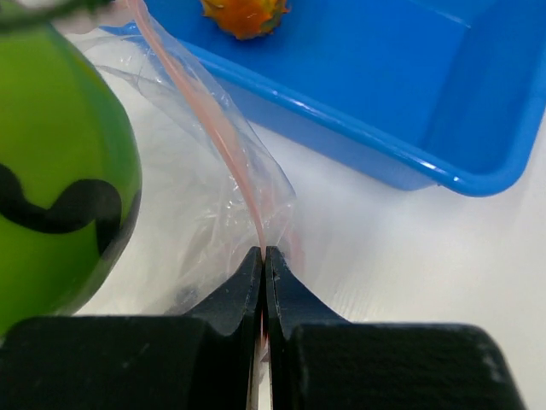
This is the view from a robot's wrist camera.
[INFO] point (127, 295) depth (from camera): 358 millimeters
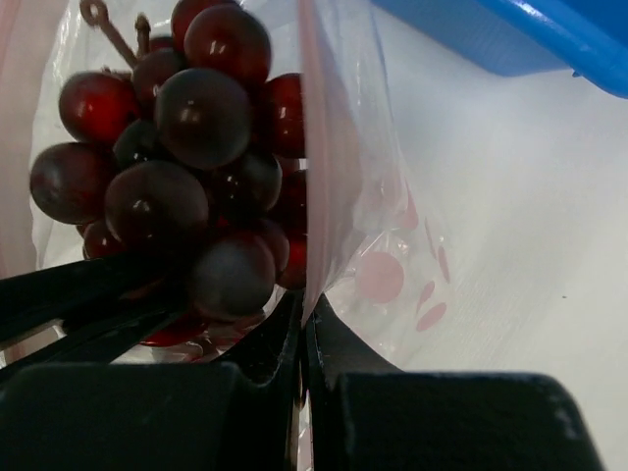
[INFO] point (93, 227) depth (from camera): 94 millimeters
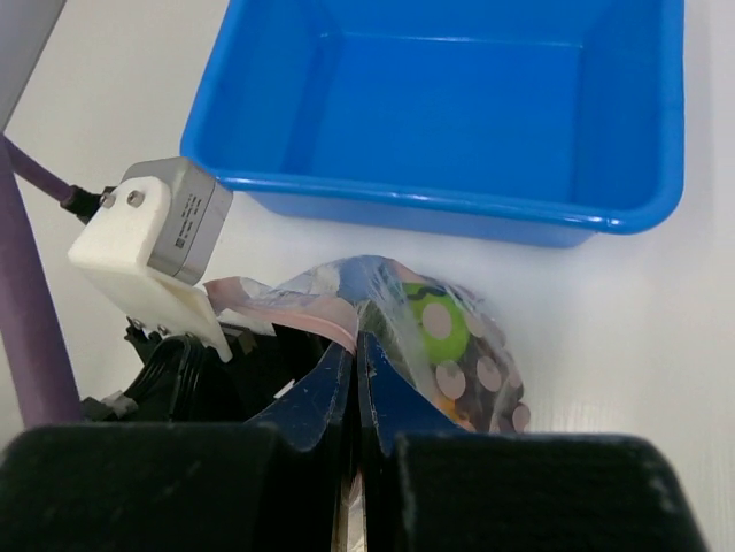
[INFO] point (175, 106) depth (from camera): 562 millimeters
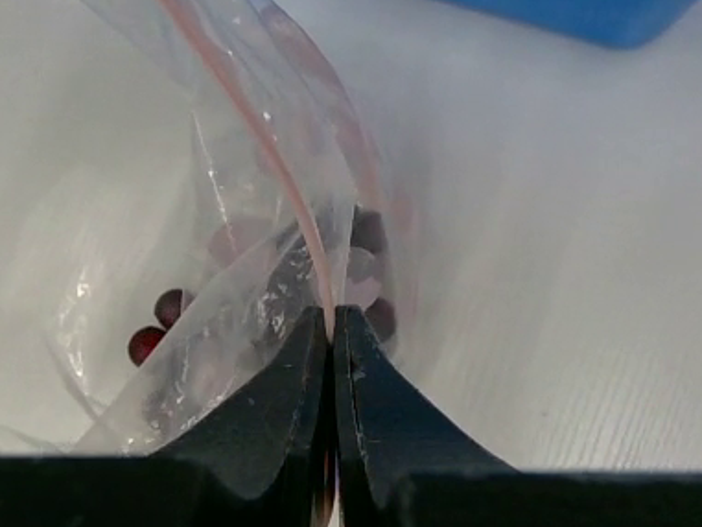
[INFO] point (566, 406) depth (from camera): 337 millimeters
